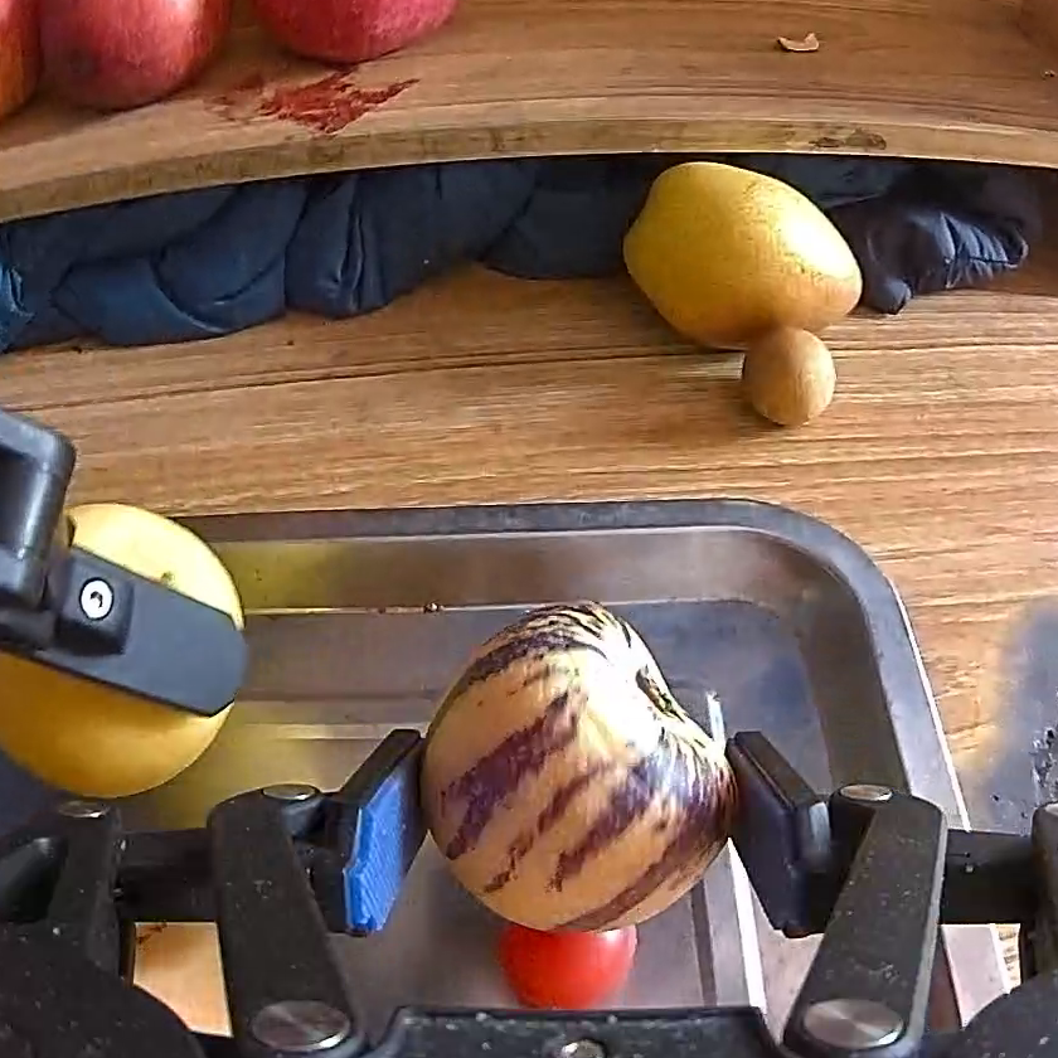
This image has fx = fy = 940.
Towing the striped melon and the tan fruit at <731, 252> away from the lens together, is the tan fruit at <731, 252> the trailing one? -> no
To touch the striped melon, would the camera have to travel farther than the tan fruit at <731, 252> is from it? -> no
